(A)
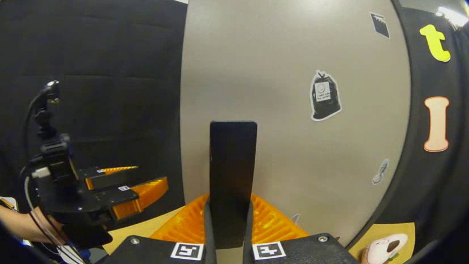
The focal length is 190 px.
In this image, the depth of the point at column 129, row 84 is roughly 524 millimeters.
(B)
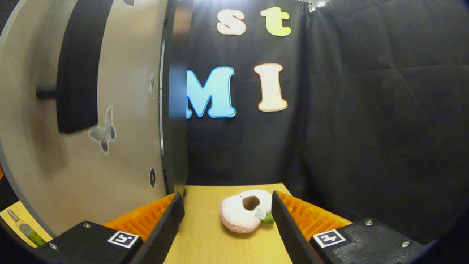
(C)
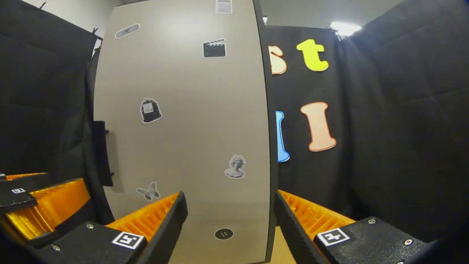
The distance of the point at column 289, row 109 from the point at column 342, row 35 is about 887 millimeters.
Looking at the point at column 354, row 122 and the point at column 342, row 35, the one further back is the point at column 342, row 35.
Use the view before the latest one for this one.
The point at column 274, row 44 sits 945 millimeters from the camera.
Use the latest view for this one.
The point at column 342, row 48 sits 1003 millimeters from the camera.
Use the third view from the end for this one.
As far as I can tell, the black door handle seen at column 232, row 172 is 116 millimeters from the camera.
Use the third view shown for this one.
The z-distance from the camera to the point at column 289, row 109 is 948 millimeters.
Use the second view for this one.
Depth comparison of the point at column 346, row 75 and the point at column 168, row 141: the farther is the point at column 346, row 75.
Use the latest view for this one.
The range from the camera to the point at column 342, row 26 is 1019 millimeters.
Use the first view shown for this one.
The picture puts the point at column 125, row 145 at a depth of 568 millimeters.
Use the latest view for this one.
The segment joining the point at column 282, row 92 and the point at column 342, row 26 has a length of 910 millimeters.
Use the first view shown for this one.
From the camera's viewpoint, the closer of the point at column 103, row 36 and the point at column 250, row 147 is the point at column 250, row 147.
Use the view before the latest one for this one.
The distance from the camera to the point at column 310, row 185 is 943 millimeters.
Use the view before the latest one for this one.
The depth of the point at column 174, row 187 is 399 millimeters.
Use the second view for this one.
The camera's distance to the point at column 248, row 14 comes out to 928 millimeters.
